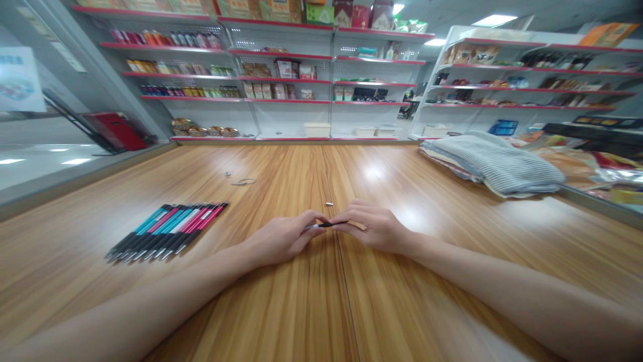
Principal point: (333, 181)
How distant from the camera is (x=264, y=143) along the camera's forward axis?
724 millimetres

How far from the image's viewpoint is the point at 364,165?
54.0 centimetres

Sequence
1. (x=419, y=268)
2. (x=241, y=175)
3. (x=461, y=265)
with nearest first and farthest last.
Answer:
(x=461, y=265) < (x=419, y=268) < (x=241, y=175)

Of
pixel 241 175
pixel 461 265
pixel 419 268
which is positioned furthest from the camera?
pixel 241 175

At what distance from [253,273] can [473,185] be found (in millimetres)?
577

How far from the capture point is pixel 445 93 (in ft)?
8.07

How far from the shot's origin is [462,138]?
54.4 centimetres

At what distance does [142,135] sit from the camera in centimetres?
246.6

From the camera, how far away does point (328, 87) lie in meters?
2.15

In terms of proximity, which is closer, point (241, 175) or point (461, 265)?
point (461, 265)

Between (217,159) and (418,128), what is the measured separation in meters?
3.46

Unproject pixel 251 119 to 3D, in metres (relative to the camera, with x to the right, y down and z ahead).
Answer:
(-1.328, -1.340, 2.522)

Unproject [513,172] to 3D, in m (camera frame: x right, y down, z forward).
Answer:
(0.458, -0.032, 0.396)

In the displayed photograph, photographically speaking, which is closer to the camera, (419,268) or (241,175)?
(419,268)

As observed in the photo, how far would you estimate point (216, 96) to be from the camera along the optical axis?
6.812ft

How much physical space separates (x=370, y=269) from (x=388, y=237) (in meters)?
0.07

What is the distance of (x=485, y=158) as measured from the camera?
0.43 metres

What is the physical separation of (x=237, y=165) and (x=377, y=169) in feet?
1.51

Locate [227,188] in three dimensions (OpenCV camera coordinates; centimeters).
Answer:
(-26.7, 2.2, 39.3)

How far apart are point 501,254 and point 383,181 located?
279 mm

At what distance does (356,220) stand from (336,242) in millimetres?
88

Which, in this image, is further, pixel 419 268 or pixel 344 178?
pixel 344 178

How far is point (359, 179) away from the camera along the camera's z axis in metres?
0.45
